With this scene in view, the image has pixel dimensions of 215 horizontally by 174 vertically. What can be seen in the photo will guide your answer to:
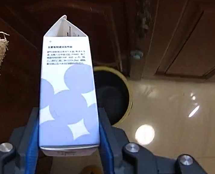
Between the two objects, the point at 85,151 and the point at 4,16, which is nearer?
the point at 85,151

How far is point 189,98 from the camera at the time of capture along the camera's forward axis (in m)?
0.866

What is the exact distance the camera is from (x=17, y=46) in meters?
0.470

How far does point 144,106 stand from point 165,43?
47.2cm

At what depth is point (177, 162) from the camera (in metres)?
0.077

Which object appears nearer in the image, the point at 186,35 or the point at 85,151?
the point at 85,151

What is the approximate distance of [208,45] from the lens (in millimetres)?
444

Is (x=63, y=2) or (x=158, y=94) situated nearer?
(x=63, y=2)

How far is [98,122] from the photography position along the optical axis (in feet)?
0.361

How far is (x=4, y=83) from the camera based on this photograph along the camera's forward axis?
0.434 metres

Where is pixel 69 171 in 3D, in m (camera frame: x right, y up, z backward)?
(-0.173, -0.435, -0.861)

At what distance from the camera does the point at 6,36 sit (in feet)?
1.348

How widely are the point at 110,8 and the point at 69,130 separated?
26.3cm

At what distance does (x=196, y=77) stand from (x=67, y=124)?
78.9 cm

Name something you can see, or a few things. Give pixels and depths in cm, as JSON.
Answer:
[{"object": "bin", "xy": [113, 95], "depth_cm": 89.1}, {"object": "carton", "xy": [67, 92], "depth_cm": 11.4}]

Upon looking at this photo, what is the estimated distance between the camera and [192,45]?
0.460 m

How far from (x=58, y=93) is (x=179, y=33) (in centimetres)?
37.4

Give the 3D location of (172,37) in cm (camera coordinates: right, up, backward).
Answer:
(16.5, 11.6, -42.3)
